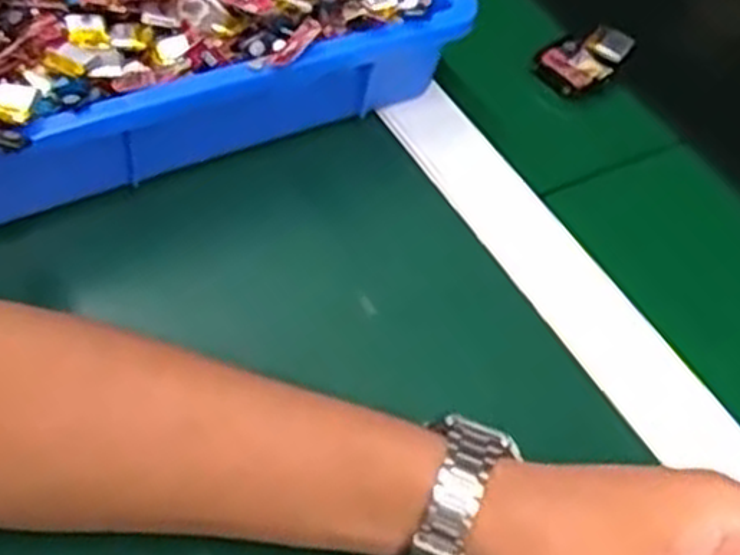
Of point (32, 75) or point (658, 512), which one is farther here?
point (32, 75)

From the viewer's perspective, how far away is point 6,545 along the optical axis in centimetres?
37.0

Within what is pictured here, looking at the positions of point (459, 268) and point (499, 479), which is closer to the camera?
point (499, 479)

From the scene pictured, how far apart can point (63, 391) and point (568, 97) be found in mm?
333

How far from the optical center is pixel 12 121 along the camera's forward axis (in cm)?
40.5

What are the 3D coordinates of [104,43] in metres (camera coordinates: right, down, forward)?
(-0.122, -0.107, 0.454)

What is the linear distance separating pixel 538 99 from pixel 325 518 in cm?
28.6

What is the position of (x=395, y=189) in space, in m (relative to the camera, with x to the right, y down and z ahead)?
(0.012, -0.041, 0.480)

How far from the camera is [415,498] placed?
0.346 meters

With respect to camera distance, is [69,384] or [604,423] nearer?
[69,384]

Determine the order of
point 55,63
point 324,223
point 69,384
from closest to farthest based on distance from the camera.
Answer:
point 69,384 → point 55,63 → point 324,223

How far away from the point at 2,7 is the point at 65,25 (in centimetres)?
2.9

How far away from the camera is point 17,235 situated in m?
0.462

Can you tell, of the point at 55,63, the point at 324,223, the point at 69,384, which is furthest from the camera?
the point at 324,223

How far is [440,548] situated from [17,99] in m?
0.239

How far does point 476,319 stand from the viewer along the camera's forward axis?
1.470ft

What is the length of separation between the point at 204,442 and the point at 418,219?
0.558 ft

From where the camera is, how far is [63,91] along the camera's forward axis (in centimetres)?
43.1

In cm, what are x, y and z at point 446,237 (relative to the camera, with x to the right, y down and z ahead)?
(3.4, -1.8, 46.5)

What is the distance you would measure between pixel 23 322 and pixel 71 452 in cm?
4.8

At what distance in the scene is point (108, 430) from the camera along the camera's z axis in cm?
33.8

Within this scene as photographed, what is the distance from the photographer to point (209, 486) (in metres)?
0.347

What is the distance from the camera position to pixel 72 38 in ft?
1.473
